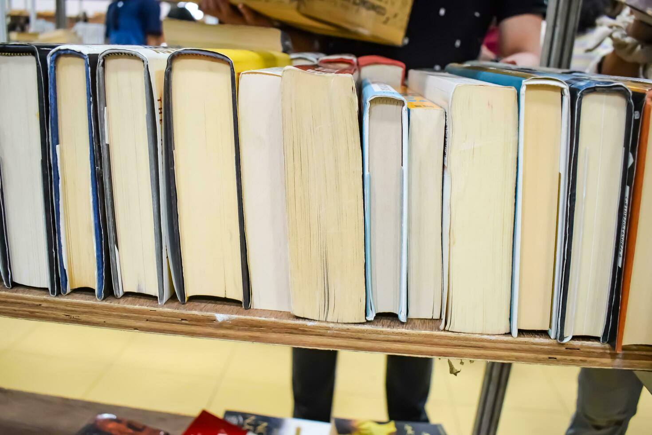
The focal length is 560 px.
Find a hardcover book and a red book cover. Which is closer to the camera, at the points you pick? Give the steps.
Hardcover book: at (595, 204), depth: about 47.8 cm
Red book cover: at (381, 62), depth: about 75.4 cm
Compare the depths: 47.8 < 75.4
Answer: hardcover book
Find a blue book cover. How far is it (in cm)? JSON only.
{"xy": [576, 195], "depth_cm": 47.6}
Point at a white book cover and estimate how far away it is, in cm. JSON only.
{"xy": [366, 103], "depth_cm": 48.0}
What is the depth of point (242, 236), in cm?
53.0
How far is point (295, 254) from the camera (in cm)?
51.2
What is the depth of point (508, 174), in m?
0.48
